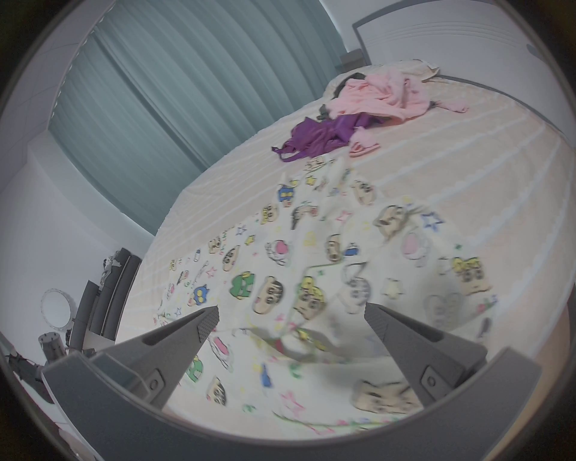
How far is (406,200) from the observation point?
0.520 ft

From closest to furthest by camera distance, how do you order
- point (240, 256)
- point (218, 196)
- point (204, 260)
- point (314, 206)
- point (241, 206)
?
1. point (314, 206)
2. point (240, 256)
3. point (204, 260)
4. point (241, 206)
5. point (218, 196)

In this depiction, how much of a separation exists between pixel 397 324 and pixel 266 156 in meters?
0.622

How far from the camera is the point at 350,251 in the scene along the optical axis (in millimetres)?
180

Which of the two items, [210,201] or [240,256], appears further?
[210,201]

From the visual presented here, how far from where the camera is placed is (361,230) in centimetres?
18.4

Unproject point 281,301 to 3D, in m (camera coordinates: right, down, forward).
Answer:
(-0.008, 0.090, 0.189)

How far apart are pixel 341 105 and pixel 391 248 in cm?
40.7

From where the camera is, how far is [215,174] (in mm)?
843

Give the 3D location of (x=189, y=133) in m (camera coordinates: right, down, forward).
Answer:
(-0.933, -0.926, 1.171)

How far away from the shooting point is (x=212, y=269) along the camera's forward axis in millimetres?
301

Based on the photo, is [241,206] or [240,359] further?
[241,206]

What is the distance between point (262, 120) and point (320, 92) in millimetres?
597

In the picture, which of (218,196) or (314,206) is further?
(218,196)

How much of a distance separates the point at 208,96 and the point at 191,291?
1.535 m

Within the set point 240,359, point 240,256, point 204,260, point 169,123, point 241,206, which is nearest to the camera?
point 240,359

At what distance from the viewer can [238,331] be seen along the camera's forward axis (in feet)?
0.582

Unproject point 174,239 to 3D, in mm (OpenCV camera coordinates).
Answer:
(-486, 39, 576)

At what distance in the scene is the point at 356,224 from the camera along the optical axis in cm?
19.2

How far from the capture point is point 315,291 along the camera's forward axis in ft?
0.566

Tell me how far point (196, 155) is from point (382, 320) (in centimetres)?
179.6

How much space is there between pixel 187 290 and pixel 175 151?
1609mm

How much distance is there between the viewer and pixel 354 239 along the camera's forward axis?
0.185 metres
